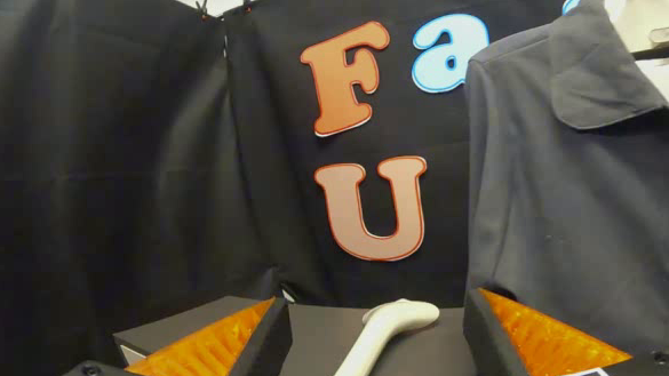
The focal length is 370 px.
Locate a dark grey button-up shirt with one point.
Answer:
(660, 181)
